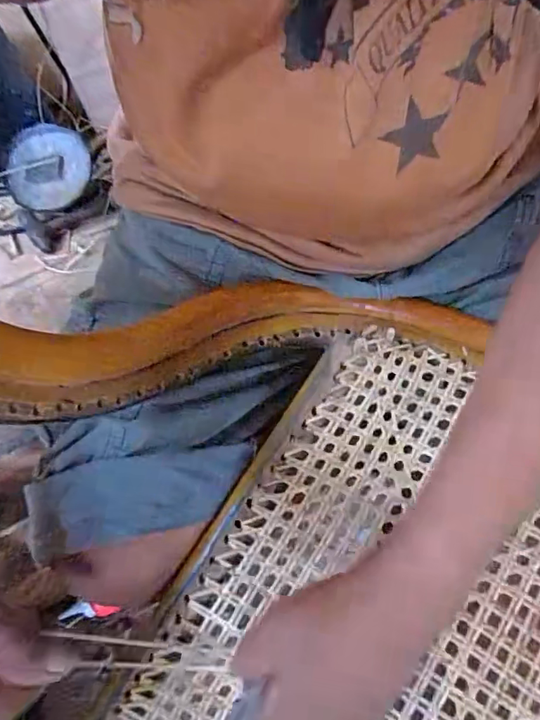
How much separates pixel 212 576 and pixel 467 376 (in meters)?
0.217

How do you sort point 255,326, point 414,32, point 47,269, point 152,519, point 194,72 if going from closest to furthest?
point 414,32 < point 194,72 < point 152,519 < point 255,326 < point 47,269

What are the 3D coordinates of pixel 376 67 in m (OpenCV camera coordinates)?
(0.052, -0.142, 0.242)

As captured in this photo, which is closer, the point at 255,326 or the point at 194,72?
the point at 194,72

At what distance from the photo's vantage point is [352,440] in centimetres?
33.2

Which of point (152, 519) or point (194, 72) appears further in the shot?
point (152, 519)

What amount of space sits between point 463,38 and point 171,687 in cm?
39.1

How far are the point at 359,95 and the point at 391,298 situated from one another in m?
0.147

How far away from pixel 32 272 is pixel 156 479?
0.308 metres

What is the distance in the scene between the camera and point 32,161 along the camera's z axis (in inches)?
21.82

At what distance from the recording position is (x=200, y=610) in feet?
1.031

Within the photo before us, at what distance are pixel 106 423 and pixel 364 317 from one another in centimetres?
18.9

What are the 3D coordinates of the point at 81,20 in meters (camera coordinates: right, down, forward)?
(-0.209, -0.380, 0.582)

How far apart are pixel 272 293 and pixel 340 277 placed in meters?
0.052

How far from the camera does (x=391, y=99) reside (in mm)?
253

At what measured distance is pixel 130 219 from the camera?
391mm

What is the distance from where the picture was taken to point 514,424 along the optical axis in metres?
0.211

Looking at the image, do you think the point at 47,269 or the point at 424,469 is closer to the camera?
the point at 424,469

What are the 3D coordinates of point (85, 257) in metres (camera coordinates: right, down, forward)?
(-0.187, -0.105, 0.529)

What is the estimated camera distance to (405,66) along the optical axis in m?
0.244

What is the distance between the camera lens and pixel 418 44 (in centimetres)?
23.7

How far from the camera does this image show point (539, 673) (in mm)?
265

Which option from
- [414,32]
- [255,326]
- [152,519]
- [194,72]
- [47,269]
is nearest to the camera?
[414,32]
